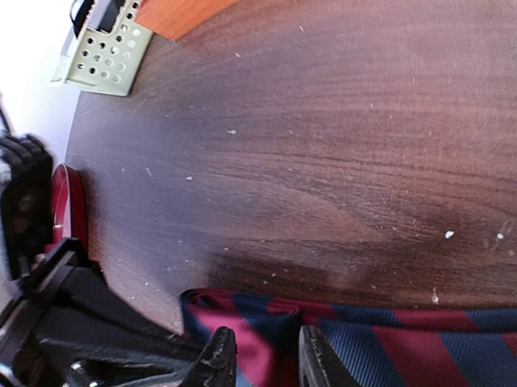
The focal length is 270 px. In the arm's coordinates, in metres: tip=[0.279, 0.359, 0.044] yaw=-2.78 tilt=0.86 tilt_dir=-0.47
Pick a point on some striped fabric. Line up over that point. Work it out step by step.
Striped fabric: at (390, 348)
Spot straight below the gripper: (297, 324)
Error right in the picture ~ 0.039 m
Error up in the picture ~ -0.009 m
Picture right, in the arm's axes = (cos(yaw), sin(yaw)) = (cos(-2.78), sin(-2.78)) = (-0.935, -0.354)
Picture up, in the arm's axes = (-sin(yaw), cos(yaw)) = (0.354, -0.935)
Move = error right * picture right + error up * picture up = 0.039 * (-0.935, -0.354) + (-0.009) * (0.354, -0.935) = (-0.040, -0.005) m
Target = tip + move = (0.279, 0.359) + (-0.040, -0.005) = (0.239, 0.354) m
Distance to move = sqrt((-0.040)**2 + (-0.005)**2) = 0.040 m
Lined up before moving (within 0.02 m)? 0.040 >= 0.02, so no
